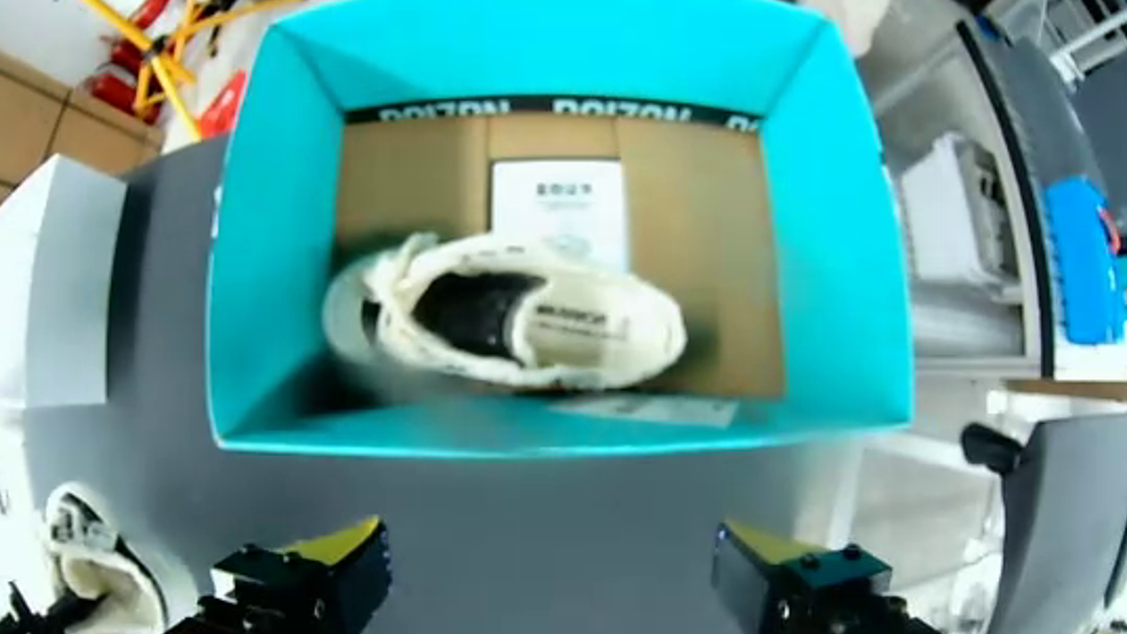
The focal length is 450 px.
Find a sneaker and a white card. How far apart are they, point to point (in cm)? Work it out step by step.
Sneaker: pixel (481, 307), depth ≈ 27.3 cm
White card: pixel (565, 202), depth ≈ 34.6 cm
Difference across the image ≈ 11.2 cm
Depth difference = 34.6 - 27.3 = 7.3 cm
Total distance = sqrt(difference across the image^2 + depth difference^2) = sqrt(11.2^2 + 7.3^2) = 13.4 cm
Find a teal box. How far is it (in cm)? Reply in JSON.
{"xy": [336, 59], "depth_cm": 24.7}
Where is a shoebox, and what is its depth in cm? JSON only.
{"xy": [374, 133], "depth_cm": 33.7}
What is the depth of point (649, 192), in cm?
34.4
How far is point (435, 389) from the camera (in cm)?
33.7
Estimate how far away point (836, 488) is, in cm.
35.5
